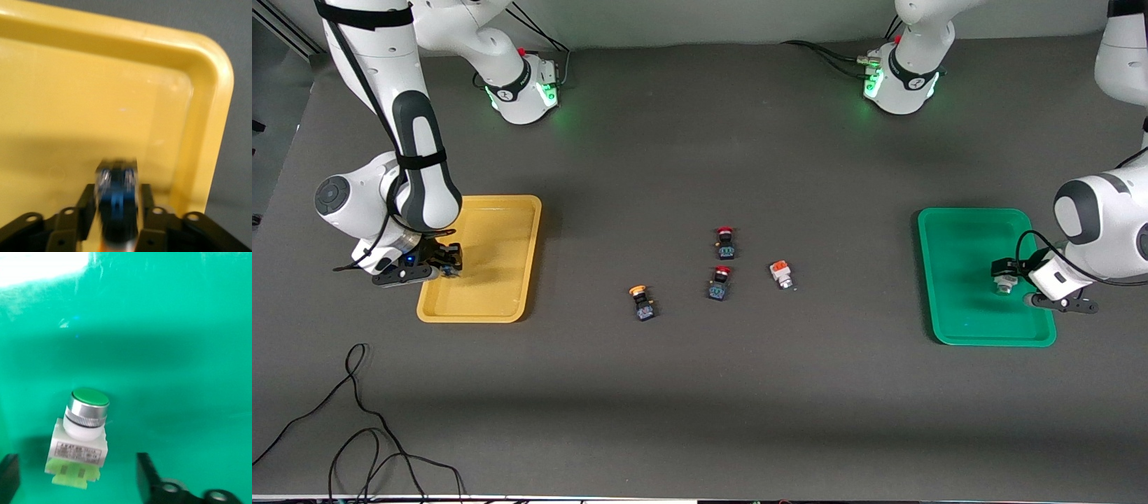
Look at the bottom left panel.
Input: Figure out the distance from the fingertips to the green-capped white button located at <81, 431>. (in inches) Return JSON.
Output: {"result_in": 1.4}
